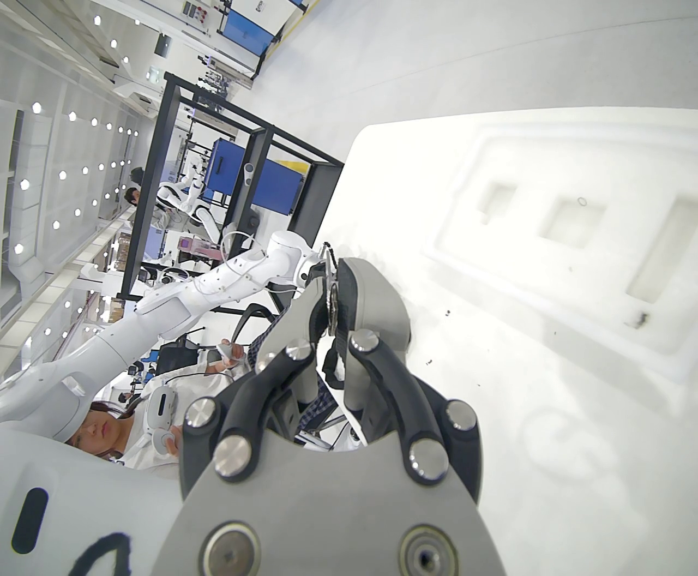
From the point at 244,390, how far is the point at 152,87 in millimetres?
6758

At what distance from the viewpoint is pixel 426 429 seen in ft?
0.204

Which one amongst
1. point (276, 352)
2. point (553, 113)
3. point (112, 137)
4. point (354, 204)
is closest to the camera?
point (276, 352)

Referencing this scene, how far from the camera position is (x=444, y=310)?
398 millimetres

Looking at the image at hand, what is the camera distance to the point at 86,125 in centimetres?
397.2

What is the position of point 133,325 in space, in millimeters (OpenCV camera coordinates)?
(-426, 101, 522)

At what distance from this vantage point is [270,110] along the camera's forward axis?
361.6 cm

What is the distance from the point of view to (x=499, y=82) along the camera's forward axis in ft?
3.359

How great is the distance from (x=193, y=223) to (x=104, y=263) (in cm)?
359.4

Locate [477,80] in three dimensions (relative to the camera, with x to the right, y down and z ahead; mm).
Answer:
(623, -882, 1107)

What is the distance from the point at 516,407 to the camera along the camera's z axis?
0.294m

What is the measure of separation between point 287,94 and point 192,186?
177.9 cm

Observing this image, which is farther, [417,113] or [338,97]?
[338,97]

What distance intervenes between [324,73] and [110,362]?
2.983 meters

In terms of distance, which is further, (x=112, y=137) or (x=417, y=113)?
(x=112, y=137)

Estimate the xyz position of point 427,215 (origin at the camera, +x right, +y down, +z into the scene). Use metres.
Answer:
(0.155, -0.108, 0.457)

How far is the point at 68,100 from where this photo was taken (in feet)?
11.099

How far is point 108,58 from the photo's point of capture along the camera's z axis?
12.959ft

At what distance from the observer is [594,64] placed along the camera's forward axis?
752 mm

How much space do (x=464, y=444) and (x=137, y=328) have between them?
0.646 meters

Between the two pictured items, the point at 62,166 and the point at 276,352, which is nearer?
the point at 276,352

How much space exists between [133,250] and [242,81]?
17.018 feet

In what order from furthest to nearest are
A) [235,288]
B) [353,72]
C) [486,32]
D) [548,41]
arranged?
[353,72]
[486,32]
[548,41]
[235,288]
